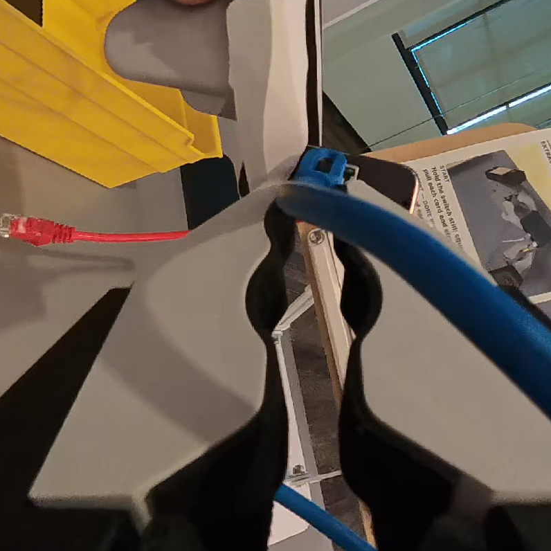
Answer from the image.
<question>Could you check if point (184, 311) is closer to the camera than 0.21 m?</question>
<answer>Yes</answer>
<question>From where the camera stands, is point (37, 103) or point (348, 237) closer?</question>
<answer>Point (348, 237)</answer>
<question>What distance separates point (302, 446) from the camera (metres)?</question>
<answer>Approx. 0.599 m</answer>
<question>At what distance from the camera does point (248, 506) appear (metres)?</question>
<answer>Approx. 0.079 m</answer>
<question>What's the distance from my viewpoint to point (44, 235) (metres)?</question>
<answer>Approx. 0.359 m</answer>
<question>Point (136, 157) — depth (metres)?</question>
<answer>Approx. 0.416 m</answer>
